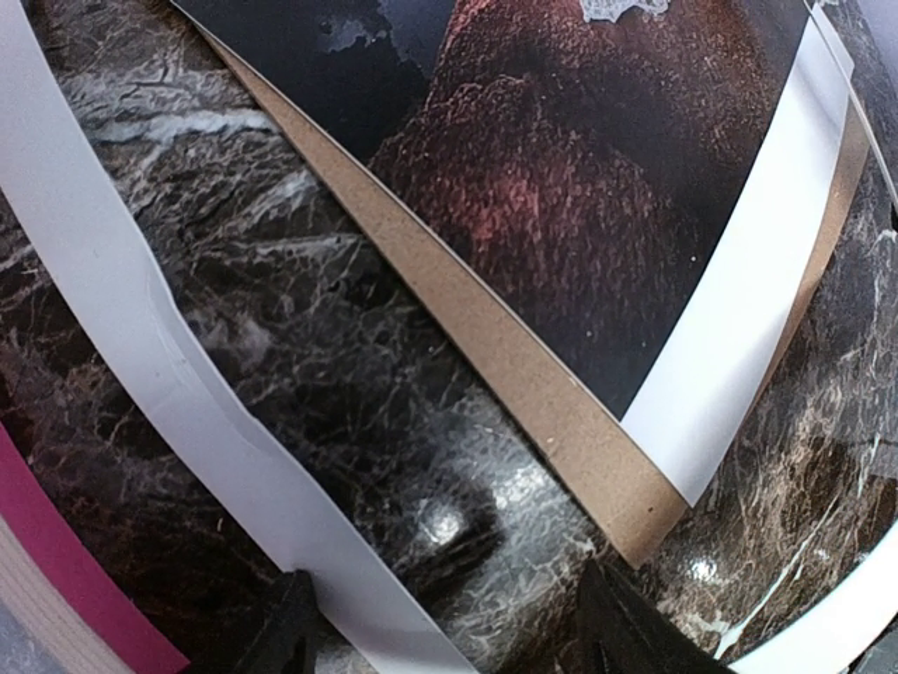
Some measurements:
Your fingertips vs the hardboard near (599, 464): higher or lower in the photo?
Lower.
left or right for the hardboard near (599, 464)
Right.
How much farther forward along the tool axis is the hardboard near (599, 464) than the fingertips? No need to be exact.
0.03 meters.
